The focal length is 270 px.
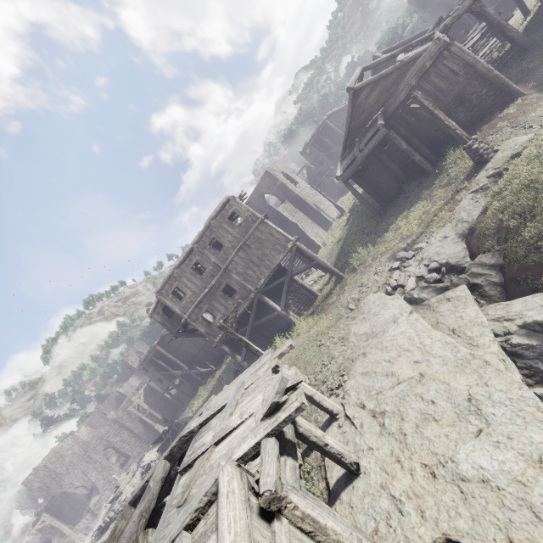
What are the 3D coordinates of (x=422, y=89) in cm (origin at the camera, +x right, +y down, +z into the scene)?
(979, -1176, 1755)

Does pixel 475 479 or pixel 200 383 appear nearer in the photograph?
pixel 475 479

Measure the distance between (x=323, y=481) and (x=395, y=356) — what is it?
4.18 meters

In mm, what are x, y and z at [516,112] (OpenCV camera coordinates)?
(13615, -8849, 15102)

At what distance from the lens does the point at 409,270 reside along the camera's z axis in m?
12.8

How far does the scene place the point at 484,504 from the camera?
4.28 m

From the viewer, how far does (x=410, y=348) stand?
334 inches

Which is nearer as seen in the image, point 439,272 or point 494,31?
point 439,272

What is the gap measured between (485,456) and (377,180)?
20985 mm

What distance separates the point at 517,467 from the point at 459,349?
3.17 m

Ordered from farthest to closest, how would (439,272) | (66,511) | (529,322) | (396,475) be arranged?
(66,511)
(439,272)
(529,322)
(396,475)

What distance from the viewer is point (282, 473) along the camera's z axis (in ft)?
14.3

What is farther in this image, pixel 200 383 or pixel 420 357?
pixel 200 383

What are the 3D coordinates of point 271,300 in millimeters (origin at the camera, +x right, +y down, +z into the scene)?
(-31, 2139, 19844)

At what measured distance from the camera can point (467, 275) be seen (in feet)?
32.8

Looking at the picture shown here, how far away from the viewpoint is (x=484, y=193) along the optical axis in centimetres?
1220

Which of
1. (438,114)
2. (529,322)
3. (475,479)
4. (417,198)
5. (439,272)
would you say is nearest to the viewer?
(475,479)

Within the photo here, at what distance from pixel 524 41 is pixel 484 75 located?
5807 millimetres

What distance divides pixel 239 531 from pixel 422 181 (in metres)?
20.9

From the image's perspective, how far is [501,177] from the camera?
11.1 metres

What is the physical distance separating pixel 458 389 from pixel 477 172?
39.6 feet

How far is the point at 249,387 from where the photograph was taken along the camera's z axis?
7180mm

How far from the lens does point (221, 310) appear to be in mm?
19750
